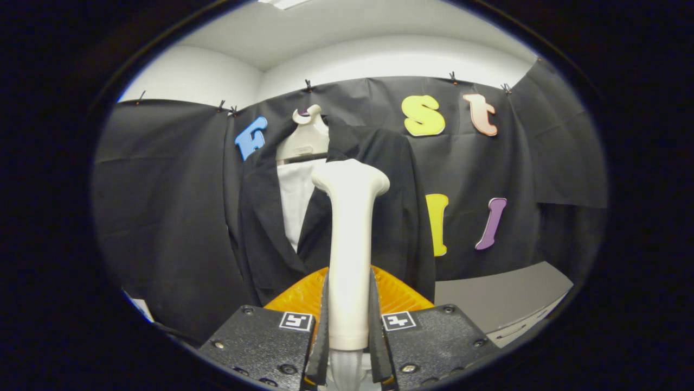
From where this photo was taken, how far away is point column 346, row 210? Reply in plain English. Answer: It's roughly 139 mm from the lens.
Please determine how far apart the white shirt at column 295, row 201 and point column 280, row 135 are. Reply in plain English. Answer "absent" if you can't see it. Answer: The distance is about 187 mm.
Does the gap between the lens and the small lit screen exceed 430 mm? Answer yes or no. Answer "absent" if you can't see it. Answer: absent
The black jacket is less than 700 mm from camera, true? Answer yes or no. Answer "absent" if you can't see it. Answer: yes
